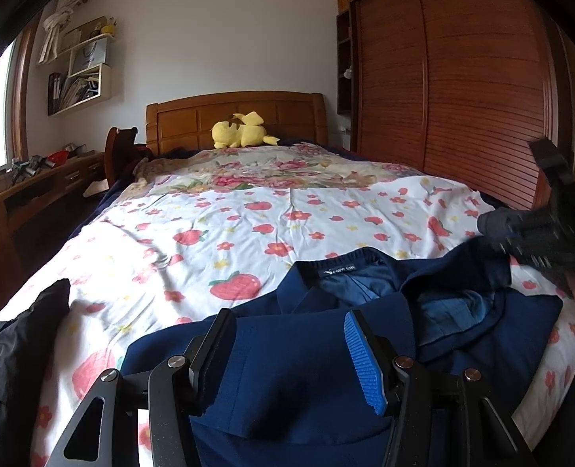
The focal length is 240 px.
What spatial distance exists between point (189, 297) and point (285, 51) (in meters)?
2.19

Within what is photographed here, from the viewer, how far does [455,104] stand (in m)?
0.84

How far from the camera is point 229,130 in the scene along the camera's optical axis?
1.67 m

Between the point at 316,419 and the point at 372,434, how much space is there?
0.131 feet

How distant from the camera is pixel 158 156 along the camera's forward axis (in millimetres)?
1628

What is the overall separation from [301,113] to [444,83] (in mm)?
1320

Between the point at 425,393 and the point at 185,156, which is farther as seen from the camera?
the point at 185,156

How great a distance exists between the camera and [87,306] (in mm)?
238

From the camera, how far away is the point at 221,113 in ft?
5.86

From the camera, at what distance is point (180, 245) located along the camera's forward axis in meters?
0.41

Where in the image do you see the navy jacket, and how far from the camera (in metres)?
(312,378), 0.134 metres

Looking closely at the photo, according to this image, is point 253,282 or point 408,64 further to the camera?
point 408,64

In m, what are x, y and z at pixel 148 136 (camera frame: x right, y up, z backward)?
(-1.110, 0.797, -1.674)

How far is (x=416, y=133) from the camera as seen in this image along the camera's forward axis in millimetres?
1155

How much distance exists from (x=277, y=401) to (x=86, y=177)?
2.04 m

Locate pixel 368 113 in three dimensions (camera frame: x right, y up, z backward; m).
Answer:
(0.560, 0.843, -1.531)

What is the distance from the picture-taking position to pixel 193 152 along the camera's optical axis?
5.352 ft
